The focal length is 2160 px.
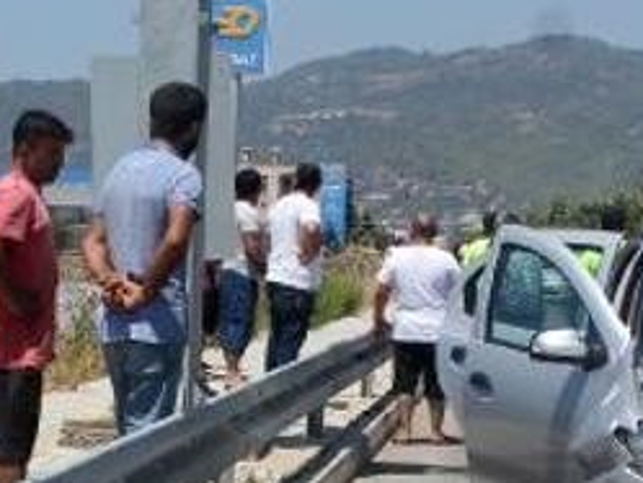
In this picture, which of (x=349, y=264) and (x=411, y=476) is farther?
(x=349, y=264)

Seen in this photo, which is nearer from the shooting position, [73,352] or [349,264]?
[73,352]

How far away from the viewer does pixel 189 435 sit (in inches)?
340

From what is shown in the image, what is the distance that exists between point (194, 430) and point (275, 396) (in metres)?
2.67

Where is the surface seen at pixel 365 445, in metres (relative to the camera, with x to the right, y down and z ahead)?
(0.32, 1.47, 15.55)

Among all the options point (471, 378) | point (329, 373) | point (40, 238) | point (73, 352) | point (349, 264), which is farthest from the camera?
point (349, 264)

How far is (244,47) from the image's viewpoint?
16.2m

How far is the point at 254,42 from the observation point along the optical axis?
53.0 feet

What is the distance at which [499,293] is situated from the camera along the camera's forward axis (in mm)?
11073

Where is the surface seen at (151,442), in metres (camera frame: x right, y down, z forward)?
(-0.62, 0.73, 7.85)

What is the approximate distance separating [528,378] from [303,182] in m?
6.84

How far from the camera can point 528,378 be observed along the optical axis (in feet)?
31.6

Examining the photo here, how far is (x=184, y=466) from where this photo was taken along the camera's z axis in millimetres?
8684

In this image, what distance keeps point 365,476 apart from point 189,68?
4.97 meters

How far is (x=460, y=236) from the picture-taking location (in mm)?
22964

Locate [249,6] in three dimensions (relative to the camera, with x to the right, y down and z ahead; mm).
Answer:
(-543, -1759, 16232)

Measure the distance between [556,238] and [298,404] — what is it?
2419 mm

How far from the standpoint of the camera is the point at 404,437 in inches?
693

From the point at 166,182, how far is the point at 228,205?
394 centimetres

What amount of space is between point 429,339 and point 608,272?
17.8 feet

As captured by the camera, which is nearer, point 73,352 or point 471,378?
point 471,378

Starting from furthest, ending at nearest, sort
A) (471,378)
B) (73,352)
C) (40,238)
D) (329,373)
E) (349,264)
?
(349,264)
(73,352)
(329,373)
(471,378)
(40,238)

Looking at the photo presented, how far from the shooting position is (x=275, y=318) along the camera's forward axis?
15816mm
